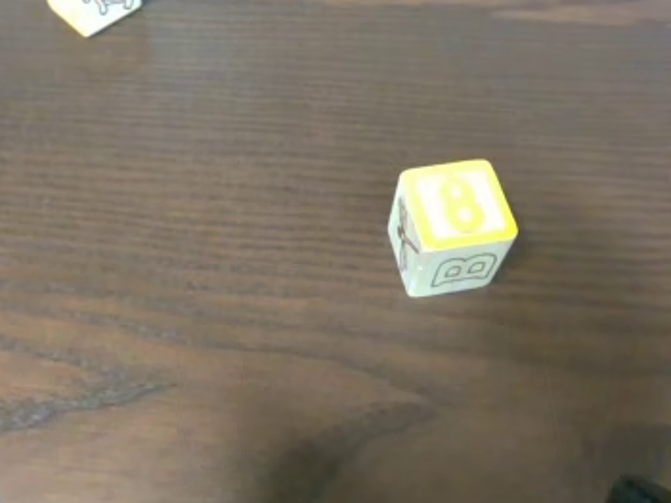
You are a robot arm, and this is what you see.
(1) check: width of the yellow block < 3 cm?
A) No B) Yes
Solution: A)
